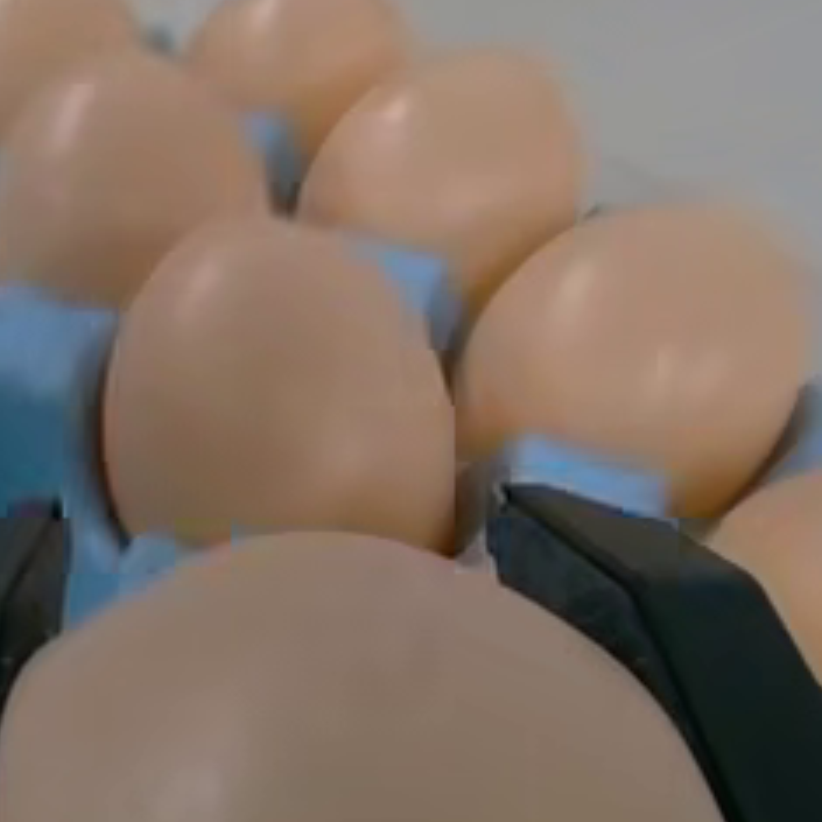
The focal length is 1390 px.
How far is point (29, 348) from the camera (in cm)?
14.6
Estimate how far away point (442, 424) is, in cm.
14.0
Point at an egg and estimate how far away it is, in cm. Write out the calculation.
Pixel: (645, 341)
Opposite edges: (490, 303), (801, 386)
Size in the image = sqrt((801 - 490)**2 + (386 - 303)**2) = 322 px
Physical size ~ 3.8 cm
Depth = focal length * physical size / size in the image = 1390 * 3.8 / 322 = 16.4 cm
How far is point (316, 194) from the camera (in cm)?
19.7
